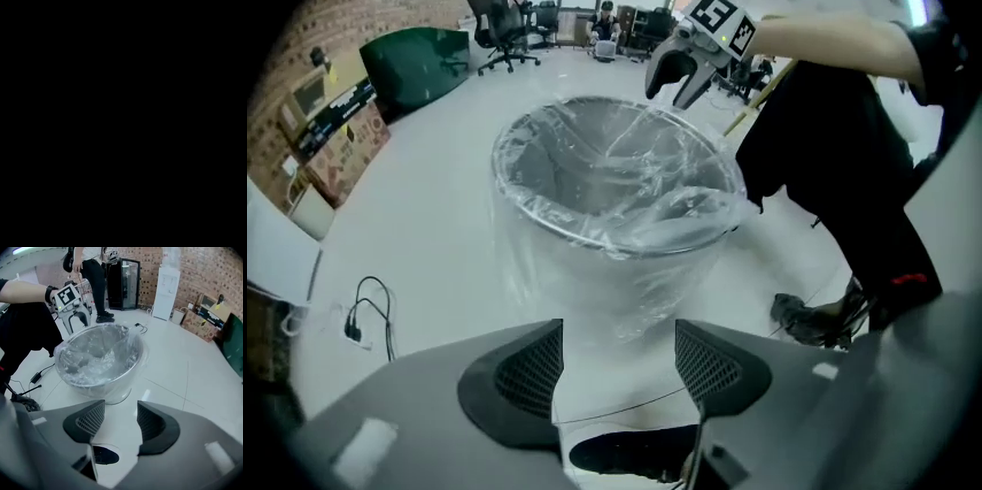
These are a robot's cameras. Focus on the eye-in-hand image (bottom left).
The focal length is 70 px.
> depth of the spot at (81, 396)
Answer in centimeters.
41 cm
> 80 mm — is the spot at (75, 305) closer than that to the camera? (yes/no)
No
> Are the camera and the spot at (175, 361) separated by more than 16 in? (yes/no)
Yes
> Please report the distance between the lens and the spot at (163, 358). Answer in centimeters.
55 cm
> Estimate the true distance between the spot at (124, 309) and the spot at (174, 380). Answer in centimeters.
165 cm
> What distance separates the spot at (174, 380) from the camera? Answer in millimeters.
443 mm
